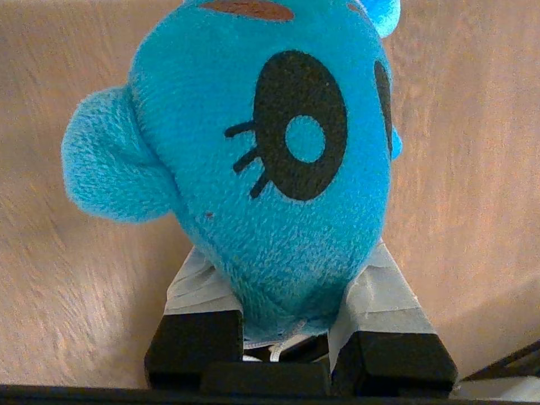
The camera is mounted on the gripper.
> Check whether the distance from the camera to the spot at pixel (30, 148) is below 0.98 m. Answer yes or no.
yes
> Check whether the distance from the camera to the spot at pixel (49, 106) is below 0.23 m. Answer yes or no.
no
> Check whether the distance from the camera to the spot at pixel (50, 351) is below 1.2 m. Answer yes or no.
yes
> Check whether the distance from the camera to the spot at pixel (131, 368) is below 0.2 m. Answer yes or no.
no
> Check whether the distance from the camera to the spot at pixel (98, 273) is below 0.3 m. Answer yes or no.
no
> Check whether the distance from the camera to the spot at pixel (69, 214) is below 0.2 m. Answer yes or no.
no
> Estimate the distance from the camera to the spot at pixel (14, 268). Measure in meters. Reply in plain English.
Somewhere near 0.475 m.
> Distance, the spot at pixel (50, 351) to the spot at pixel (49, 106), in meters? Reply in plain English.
About 0.350 m, straight-line.
